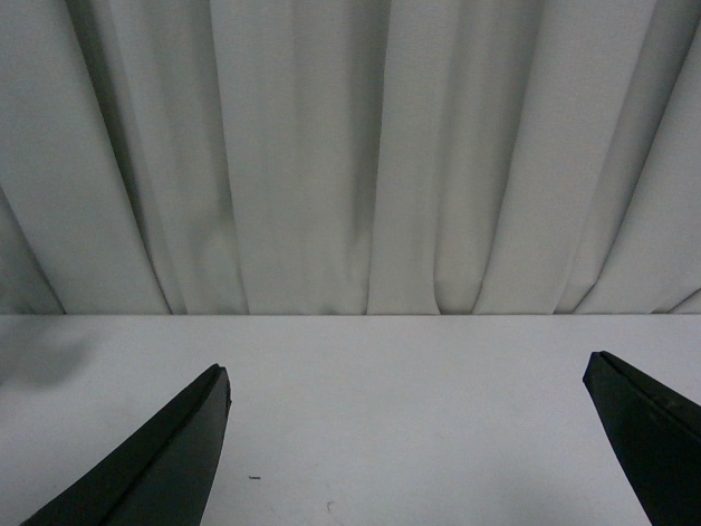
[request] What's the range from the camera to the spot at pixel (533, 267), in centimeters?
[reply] Approximately 46.0 cm
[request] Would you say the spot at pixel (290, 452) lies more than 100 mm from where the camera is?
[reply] Yes
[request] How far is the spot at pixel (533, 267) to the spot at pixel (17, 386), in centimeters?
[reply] Approximately 53.4 cm
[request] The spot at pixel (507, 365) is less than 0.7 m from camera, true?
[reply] Yes
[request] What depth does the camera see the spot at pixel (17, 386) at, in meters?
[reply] Approximately 0.438 m
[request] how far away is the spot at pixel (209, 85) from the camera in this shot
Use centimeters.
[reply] Approximately 38.7 cm
